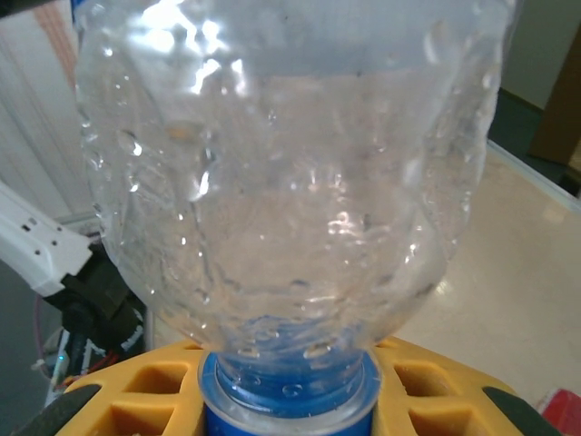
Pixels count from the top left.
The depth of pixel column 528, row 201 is 25.1 inches.
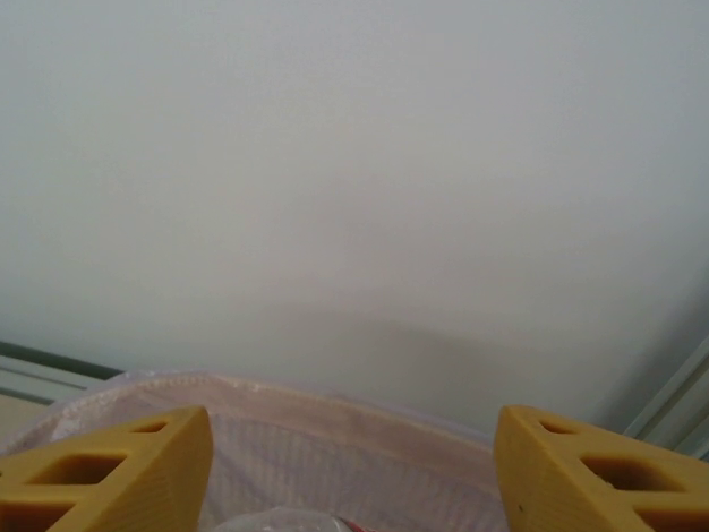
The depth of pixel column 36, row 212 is 18.6 inches.
